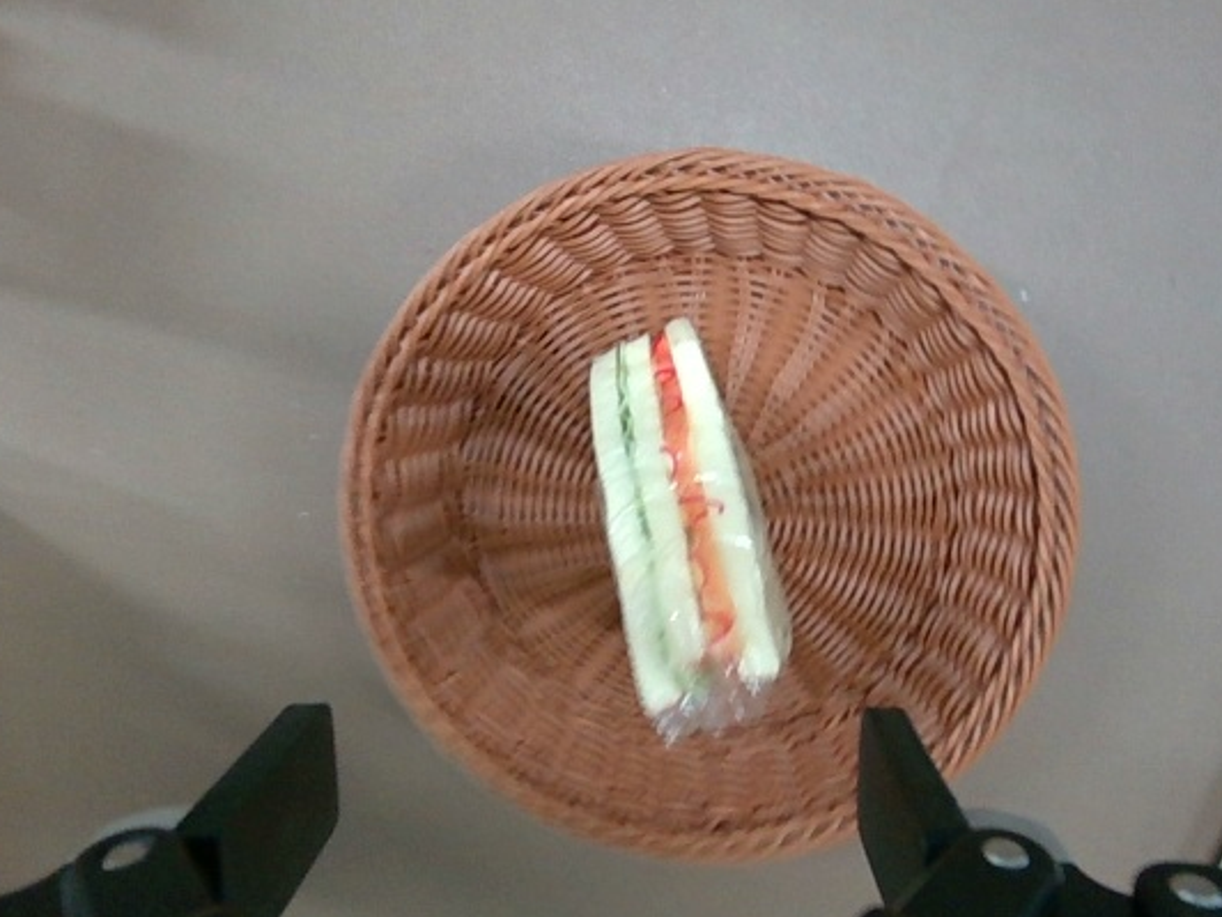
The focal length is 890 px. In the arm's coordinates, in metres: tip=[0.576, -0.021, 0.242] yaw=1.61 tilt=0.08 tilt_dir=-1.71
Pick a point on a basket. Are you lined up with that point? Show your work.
Basket: at (940, 561)
Where the gripper would land: (664, 519)
Offset right in the image ≈ 0.116 m
Offset up in the image ≈ -0.040 m
Image right, in the arm's axes = (cos(yaw), sin(yaw)) = (cos(1.61), sin(1.61)) = (-0.039, 0.999)
Image up, in the arm's axes = (-sin(yaw), cos(yaw)) = (-0.999, -0.039)
Move = offset right × image right + offset up × image up = 0.116 × (-0.039, 0.999) + (-0.040) × (-0.999, -0.039) = (0.035, 0.117) m
Target = tip + move = (0.576, -0.021) + (0.035, 0.117) = (0.611, 0.096) m
Length of the move = √(0.035² + 0.117²) = 0.122 m
Lined up (within 0.02 m)? 0.122 ≥ 0.02, so no
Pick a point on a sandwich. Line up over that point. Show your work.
Sandwich: at (687, 534)
Where the gripper would land: (664, 519)
Offset right in the image ≈ 0.009 m
Offset up in the image ≈ -0.005 m
Image right, in the arm's axes = (cos(yaw), sin(yaw)) = (cos(1.61), sin(1.61)) = (-0.039, 0.999)
Image up, in the arm's axes = (-sin(yaw), cos(yaw)) = (-0.999, -0.039)
Move = offset right × image right + offset up × image up = 0.009 × (-0.039, 0.999) + (-0.005) × (-0.999, -0.039) = (0.005, 0.009) m
Target = tip + move = (0.576, -0.021) + (0.005, 0.009) = (0.581, -0.012) m
Length of the move = √(0.005² + 0.009²) = 0.010 m
Lined up before moving (within 0.02 m)? 0.010 < 0.02, so yes
